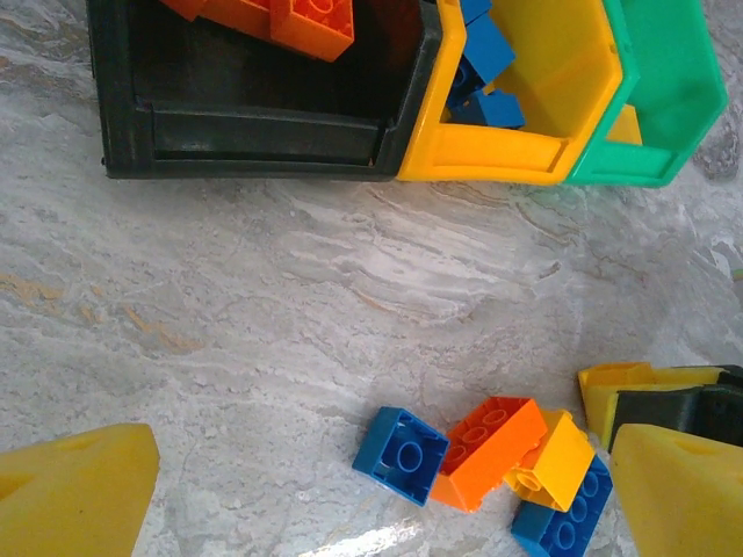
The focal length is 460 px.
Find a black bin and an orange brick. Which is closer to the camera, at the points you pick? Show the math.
Black bin: at (164, 70), depth: about 19.8 cm
Orange brick: at (504, 428), depth: about 21.8 cm
Compare the depths: 19.8 < 21.8
Answer: black bin
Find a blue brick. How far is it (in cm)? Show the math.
Pixel: (401, 453)
Edge pixels: (367, 433), (437, 471)
Apparent size = sqrt((437 - 367)^2 + (471 - 433)^2) = 80 px
Physical size: about 3.6 cm
Distance from the camera = focal length * physical size / apparent size = 460 * 3.6 / 80 = 20.7 cm
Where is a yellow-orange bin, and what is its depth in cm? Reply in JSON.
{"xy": [563, 78], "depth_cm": 25.9}
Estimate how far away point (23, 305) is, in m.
0.16
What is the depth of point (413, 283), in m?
0.25
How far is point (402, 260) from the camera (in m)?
0.24
